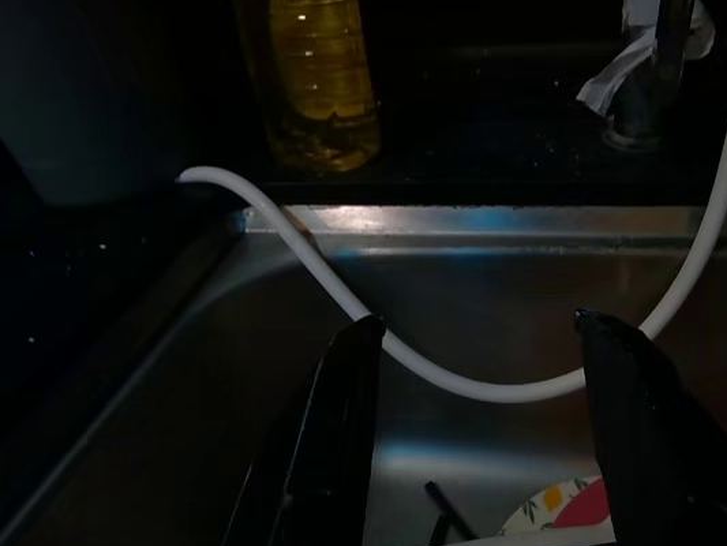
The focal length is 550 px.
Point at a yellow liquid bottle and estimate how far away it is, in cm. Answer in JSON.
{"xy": [329, 133], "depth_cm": 34.5}
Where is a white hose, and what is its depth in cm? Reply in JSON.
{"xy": [674, 296], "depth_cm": 29.1}
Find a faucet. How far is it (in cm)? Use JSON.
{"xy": [644, 103], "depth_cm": 30.0}
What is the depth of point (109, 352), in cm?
25.2
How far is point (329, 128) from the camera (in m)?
0.344
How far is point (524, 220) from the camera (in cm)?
31.5
